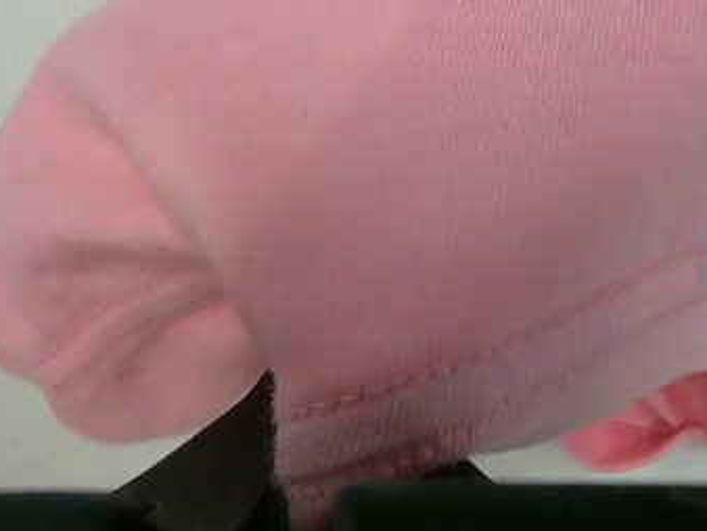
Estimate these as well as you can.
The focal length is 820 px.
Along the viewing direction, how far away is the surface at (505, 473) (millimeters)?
268
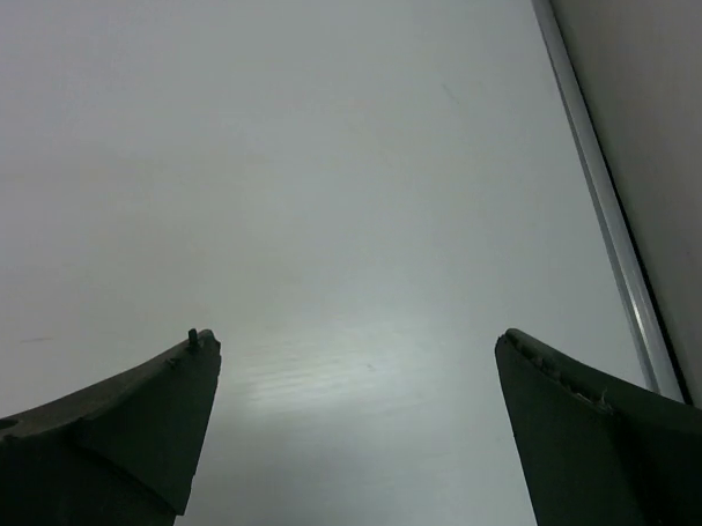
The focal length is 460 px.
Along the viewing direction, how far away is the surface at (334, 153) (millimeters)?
322
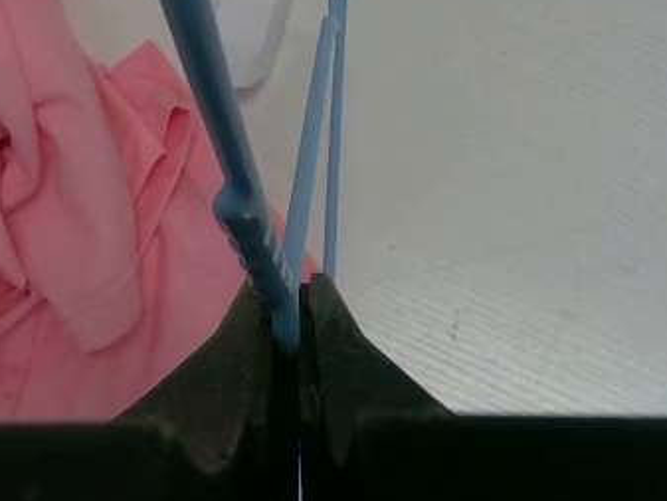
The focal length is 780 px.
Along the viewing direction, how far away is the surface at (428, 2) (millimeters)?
379
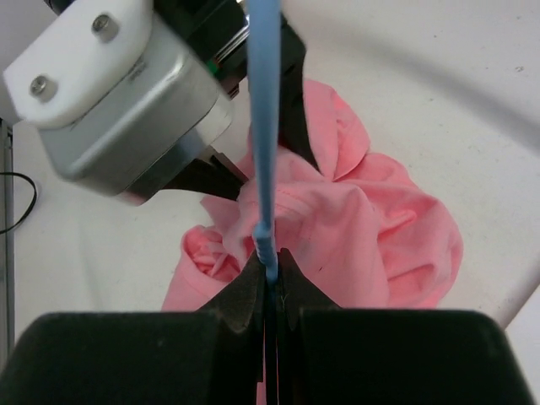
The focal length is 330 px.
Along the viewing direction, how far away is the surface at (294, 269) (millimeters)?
114
